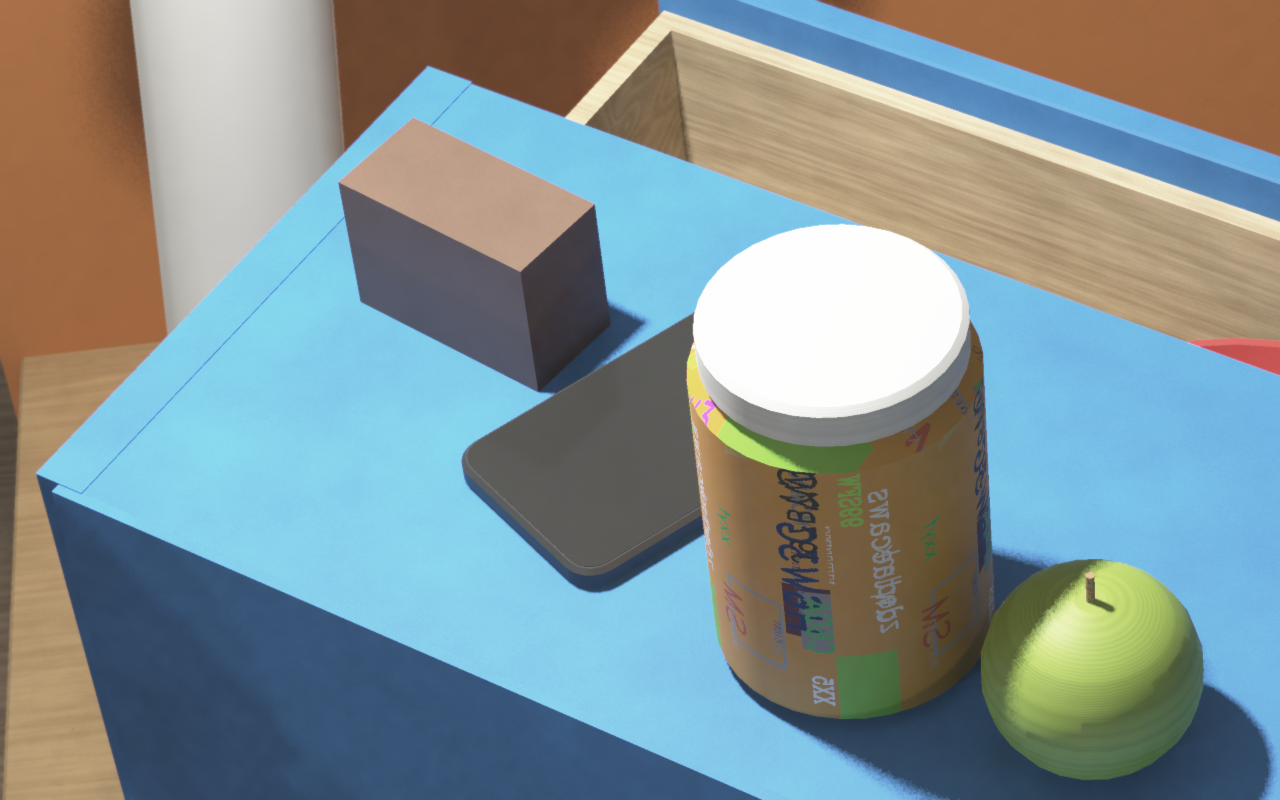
The block @ 476,253 sits 4.3 feet from the camera.
The point at 717,573 is at a depth of 4.0 feet.
The camera sees the point at 353,106 at a depth of 7.0 feet.
From the viewpoint of this photo, the jar @ 843,470 is 3.8 feet away.
The camera is separated from the point at 145,245 by 7.2 feet.
Checking the point at 325,47 against the point at 815,625, the one with less depth is the point at 815,625.
